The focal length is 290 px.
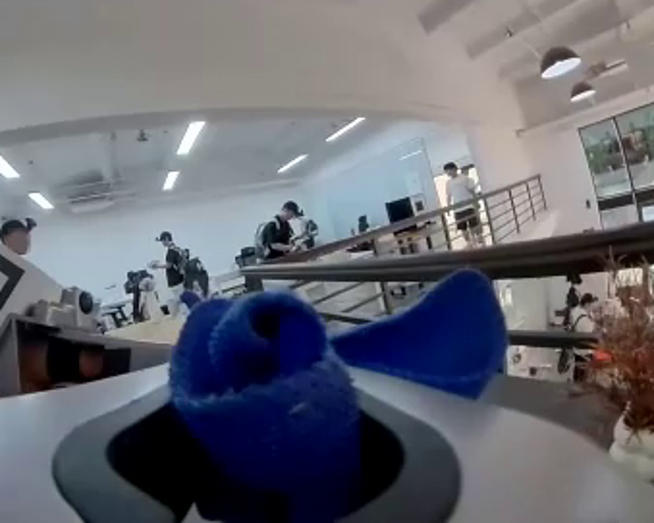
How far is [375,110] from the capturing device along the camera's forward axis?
9.461 feet

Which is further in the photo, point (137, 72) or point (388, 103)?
point (388, 103)

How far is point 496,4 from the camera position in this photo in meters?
3.093

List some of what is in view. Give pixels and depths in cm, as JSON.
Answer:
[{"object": "blue cloth", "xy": [274, 392], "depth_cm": 7.1}]

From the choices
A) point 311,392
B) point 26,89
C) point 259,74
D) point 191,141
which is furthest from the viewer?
point 191,141

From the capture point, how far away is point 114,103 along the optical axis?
4.480 feet

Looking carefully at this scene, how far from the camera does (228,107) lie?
6.118ft

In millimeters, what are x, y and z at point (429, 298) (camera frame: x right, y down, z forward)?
(40, 15, 116)

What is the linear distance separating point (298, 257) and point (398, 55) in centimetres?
304.2

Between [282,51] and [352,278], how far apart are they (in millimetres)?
2220

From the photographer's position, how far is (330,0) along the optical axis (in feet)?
8.349

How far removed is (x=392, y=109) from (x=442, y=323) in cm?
349.2

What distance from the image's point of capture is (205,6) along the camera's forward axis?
1688 mm

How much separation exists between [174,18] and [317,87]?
1377 millimetres

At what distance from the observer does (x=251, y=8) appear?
195.0 cm

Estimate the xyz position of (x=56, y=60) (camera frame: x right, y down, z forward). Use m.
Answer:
(-1.685, -1.254, 1.080)

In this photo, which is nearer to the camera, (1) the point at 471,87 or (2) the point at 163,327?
(2) the point at 163,327

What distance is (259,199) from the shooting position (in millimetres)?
6580
